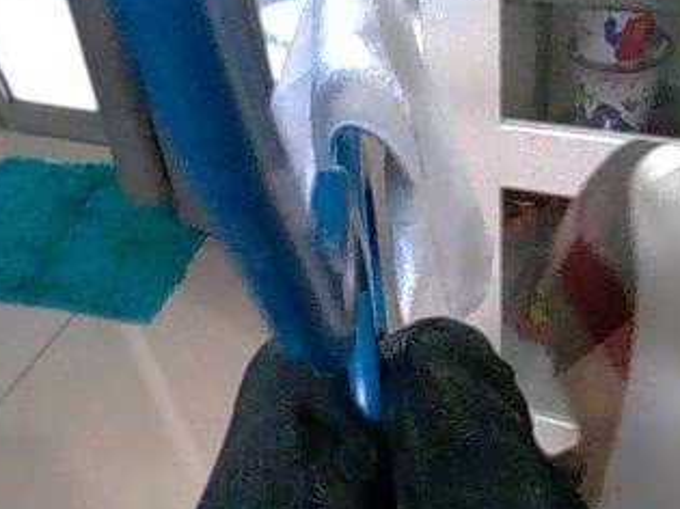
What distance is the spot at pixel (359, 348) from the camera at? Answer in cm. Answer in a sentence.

It's roughly 8.0 centimetres from the lens.

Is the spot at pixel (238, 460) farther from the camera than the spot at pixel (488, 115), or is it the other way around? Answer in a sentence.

The more distant is the spot at pixel (488, 115).

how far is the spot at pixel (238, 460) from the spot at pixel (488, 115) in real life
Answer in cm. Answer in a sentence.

It's about 63.5 centimetres.

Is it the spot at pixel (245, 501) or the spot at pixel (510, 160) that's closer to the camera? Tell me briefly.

Looks like the spot at pixel (245, 501).

